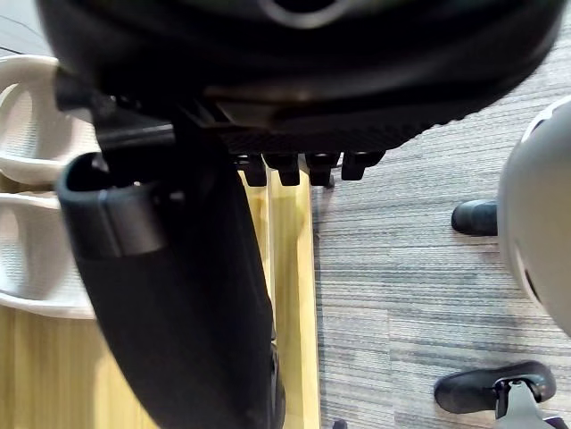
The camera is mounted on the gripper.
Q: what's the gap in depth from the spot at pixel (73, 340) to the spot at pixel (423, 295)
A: 30.2 cm
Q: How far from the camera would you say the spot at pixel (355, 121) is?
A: 5.8 cm
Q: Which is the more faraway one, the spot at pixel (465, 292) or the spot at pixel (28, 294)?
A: the spot at pixel (465, 292)
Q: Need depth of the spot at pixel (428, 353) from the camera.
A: 49.8 cm
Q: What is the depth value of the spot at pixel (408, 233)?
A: 53.0 cm
